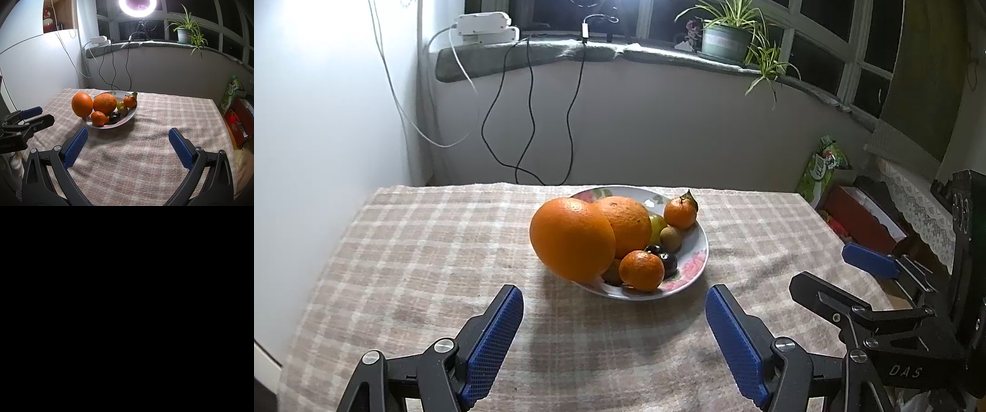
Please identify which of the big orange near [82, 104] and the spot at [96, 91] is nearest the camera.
big orange near [82, 104]
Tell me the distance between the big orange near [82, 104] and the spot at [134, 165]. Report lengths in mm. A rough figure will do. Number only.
191
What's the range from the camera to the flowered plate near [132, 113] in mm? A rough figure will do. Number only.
262
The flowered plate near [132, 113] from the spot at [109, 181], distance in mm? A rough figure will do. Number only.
182
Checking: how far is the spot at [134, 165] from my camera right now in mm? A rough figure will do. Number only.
171
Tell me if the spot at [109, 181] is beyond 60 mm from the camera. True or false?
true
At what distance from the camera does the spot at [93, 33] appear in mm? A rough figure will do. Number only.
718
